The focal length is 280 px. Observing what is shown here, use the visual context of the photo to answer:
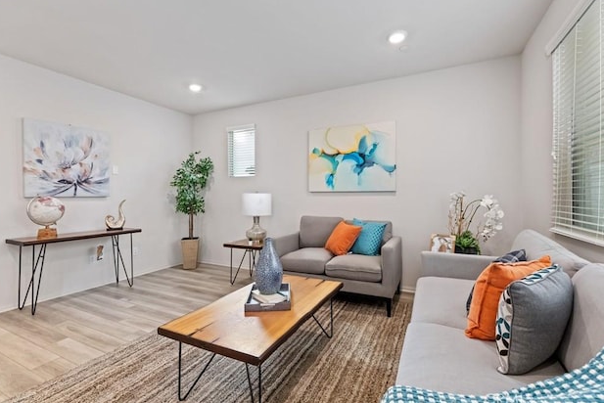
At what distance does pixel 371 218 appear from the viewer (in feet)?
11.4

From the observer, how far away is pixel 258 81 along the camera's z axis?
342 centimetres

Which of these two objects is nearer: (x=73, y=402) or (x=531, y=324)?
(x=531, y=324)

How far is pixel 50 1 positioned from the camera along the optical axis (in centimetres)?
198

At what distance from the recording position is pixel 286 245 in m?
3.34

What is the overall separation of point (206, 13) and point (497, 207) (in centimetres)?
313

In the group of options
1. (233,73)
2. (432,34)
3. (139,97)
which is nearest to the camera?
(432,34)

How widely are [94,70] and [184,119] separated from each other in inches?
65.3

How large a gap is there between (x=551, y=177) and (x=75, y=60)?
439 centimetres

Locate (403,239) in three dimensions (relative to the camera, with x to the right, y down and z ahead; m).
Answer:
(1.18, 0.44, 3.32)

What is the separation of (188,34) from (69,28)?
951mm

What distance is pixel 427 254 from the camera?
2.32 metres

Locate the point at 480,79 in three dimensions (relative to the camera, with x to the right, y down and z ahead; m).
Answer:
(1.85, -1.27, 2.97)

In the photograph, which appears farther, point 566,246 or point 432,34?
point 432,34

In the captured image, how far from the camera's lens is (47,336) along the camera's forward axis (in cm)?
224

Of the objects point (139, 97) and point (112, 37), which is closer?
point (112, 37)

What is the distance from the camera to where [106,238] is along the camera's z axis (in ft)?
11.9

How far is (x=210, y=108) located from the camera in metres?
4.43

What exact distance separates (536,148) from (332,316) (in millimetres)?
2230

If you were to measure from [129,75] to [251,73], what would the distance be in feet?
4.57

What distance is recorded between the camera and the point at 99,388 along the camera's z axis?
64.3 inches

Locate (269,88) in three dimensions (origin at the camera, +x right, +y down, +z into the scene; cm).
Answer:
(-42, -146, 364)

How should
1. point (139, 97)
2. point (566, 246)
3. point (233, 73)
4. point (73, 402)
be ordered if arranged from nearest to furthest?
point (73, 402)
point (566, 246)
point (233, 73)
point (139, 97)
